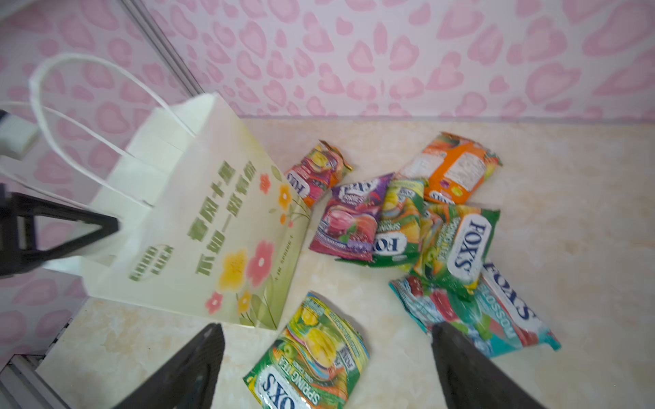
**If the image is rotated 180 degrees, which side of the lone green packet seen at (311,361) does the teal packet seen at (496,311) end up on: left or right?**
left

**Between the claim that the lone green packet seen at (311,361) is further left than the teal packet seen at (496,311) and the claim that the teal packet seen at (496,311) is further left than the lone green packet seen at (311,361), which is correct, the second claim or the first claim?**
the first claim

